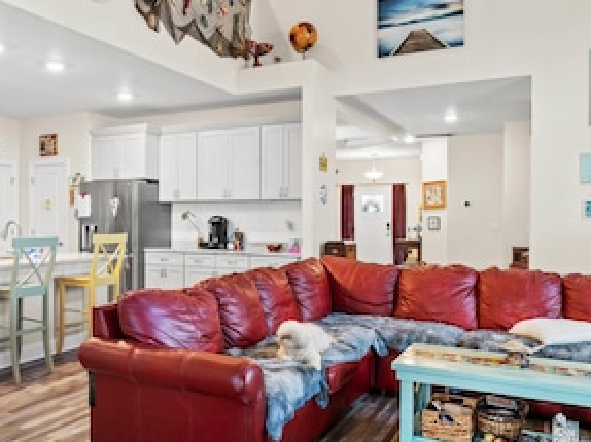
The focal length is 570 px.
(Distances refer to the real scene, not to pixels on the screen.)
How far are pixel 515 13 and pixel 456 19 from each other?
52 centimetres

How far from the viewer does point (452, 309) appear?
449 centimetres

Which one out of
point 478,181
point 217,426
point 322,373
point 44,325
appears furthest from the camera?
point 478,181

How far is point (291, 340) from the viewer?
315cm

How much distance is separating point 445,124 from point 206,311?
20.4 ft

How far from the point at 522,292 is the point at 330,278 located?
56.6 inches

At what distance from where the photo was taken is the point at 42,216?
7.40m

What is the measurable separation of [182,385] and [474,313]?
2.66m

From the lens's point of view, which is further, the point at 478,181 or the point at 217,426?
the point at 478,181

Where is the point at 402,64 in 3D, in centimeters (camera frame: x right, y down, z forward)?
(106, -160, 606)

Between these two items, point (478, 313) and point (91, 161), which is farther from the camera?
point (91, 161)

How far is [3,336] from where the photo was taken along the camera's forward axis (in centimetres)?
460

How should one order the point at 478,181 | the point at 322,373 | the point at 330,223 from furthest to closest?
1. the point at 478,181
2. the point at 330,223
3. the point at 322,373

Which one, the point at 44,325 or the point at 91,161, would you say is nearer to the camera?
the point at 44,325

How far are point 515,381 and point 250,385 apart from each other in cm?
131

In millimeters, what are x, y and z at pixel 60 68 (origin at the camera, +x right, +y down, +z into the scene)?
(-2142, -1382, 4984)

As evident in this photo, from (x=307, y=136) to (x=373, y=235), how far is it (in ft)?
23.1

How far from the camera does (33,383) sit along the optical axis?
4.08m

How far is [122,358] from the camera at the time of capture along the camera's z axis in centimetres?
268

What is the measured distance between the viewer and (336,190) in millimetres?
6688

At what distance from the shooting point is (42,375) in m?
4.29

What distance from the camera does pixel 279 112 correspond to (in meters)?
6.94

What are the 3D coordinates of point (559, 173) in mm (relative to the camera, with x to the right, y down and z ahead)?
(2324, -424, 5488)
